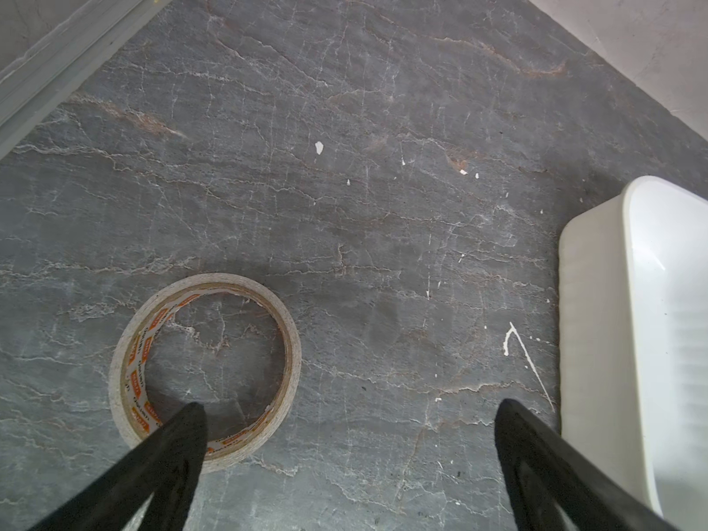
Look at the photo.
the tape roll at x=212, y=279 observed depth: 6 in
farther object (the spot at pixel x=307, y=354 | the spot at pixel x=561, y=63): The spot at pixel x=561, y=63
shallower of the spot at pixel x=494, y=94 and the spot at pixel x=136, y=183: The spot at pixel x=136, y=183
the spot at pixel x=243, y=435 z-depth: 6 in
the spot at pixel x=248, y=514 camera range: 7 in
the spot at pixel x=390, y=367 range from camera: 8 in
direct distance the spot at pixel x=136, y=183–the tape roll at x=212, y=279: 3 in
